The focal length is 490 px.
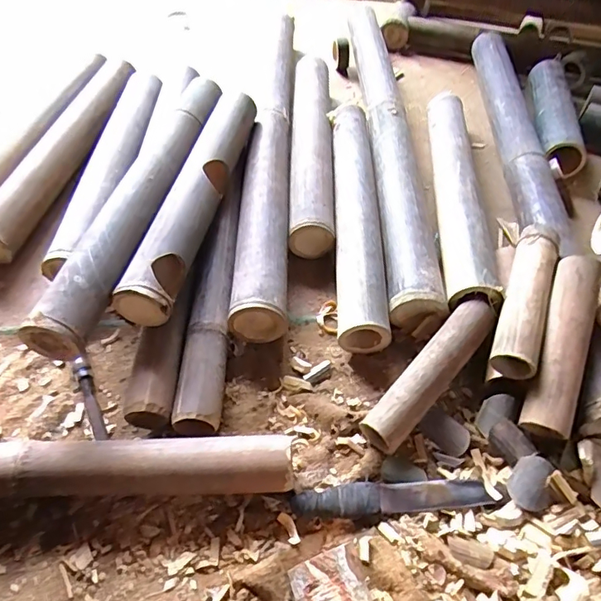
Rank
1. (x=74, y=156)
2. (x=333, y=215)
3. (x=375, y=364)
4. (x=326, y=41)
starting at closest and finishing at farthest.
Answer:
1. (x=375, y=364)
2. (x=333, y=215)
3. (x=74, y=156)
4. (x=326, y=41)

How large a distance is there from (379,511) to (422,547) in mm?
58

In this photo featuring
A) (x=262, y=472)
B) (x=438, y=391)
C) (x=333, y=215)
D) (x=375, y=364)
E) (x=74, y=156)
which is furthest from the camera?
(x=74, y=156)

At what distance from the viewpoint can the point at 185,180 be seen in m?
0.757

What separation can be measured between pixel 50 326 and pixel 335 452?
0.367m

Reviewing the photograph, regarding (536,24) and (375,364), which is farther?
(536,24)

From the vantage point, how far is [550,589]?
501 mm

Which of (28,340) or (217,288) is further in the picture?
(217,288)

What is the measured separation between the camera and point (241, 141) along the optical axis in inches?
33.42

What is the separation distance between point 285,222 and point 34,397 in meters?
0.432

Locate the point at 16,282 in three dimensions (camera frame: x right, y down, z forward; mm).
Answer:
(-444, -28, 767)

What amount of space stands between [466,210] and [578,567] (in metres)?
0.484

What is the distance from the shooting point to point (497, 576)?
1.688ft

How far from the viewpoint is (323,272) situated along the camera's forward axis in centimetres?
79.4

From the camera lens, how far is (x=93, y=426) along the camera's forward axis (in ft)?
2.081

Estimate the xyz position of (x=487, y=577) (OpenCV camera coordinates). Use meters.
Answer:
(0.195, 0.290, 0.513)

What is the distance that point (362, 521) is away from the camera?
0.557 meters

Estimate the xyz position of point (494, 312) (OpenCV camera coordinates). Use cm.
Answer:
(25.8, 1.6, 65.1)

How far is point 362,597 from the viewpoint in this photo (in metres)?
0.464

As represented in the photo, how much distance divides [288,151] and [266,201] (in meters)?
0.158

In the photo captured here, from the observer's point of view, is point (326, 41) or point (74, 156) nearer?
point (74, 156)

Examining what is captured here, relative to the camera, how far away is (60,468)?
53.9 cm

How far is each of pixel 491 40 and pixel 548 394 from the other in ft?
2.979
